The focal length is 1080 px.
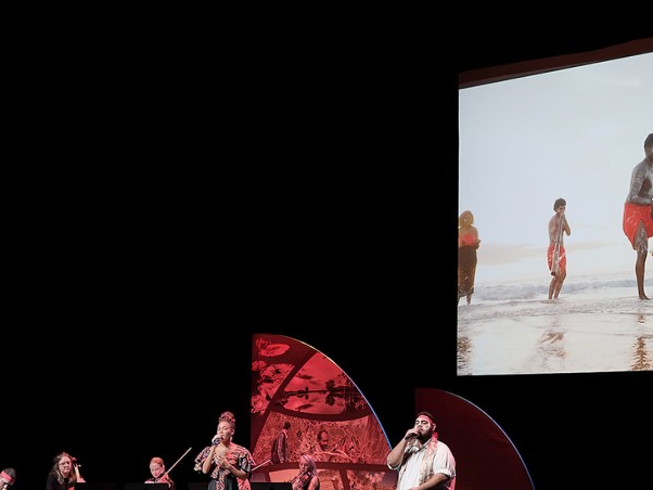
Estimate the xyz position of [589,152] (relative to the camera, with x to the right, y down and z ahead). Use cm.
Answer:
(277, -98, 1125)

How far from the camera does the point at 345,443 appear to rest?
12.1m

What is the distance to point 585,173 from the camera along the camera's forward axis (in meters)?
11.2

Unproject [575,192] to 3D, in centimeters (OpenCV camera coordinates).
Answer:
(263, -56, 1128)

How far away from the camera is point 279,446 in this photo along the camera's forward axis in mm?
12701

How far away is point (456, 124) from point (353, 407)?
3.54 metres

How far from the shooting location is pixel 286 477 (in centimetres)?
1252

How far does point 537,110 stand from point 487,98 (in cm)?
70

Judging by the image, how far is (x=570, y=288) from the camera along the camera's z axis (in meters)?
11.2

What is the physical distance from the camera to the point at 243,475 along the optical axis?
9060 mm

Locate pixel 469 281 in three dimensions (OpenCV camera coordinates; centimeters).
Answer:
(160, 41, 1206)

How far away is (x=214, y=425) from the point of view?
45.1 ft

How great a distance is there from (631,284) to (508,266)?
57.9 inches

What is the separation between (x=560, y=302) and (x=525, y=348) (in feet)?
2.03

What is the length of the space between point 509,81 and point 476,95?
17.6 inches

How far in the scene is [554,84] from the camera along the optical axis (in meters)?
11.7

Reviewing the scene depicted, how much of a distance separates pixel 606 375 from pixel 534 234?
1708 millimetres

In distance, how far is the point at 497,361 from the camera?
11581 mm
